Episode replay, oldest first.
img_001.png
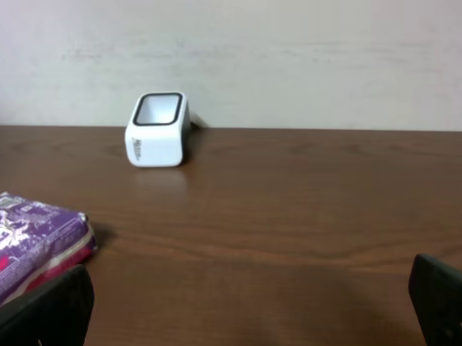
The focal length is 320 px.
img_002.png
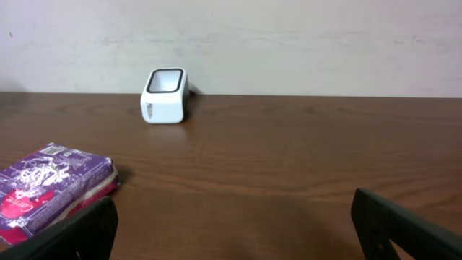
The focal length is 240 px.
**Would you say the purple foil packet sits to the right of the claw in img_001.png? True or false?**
false

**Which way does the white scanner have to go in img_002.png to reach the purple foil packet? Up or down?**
down

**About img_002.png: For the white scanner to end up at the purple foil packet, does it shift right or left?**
left

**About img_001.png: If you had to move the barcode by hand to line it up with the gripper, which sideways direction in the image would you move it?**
right

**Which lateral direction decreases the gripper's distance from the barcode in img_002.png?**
left

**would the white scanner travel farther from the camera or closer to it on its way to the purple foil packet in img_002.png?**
closer

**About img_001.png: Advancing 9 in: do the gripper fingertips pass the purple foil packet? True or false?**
true

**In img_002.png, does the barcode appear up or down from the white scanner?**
down

